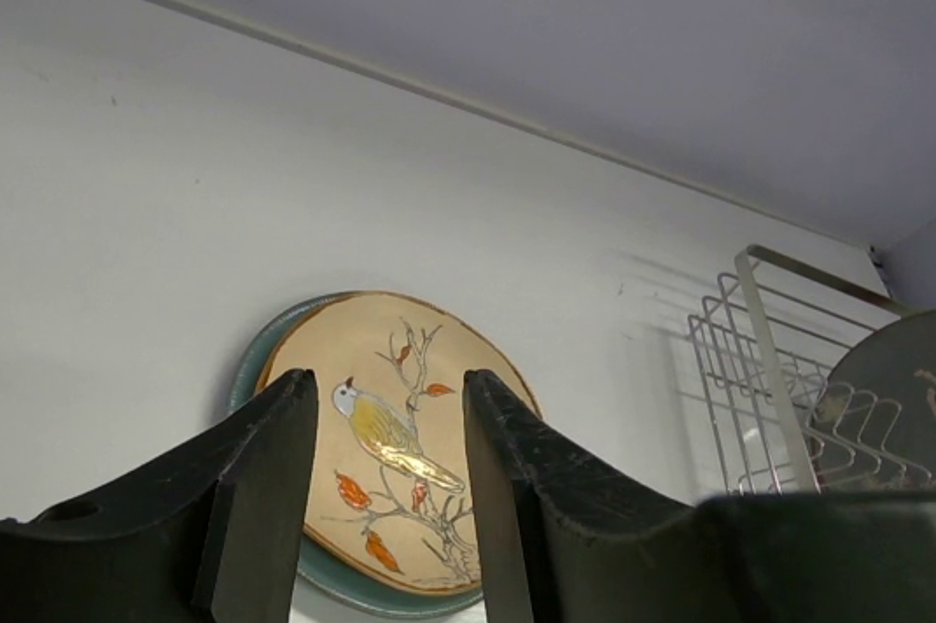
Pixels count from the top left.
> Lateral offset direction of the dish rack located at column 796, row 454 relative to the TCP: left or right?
Relative to my fingers, the dish rack is on my right.
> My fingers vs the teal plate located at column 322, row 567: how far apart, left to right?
The arm's lateral step to align the jaws with the teal plate located at column 322, row 567 is 0.043 metres to the left.
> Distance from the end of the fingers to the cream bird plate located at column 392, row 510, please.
The straight-line distance between the gripper tips and the cream bird plate located at column 392, row 510 is 0.267 metres.
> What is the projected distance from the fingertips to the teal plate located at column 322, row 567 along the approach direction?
Moving straight along its axis, the tool tip reaches the level of the teal plate located at column 322, row 567 after 0.040 metres.
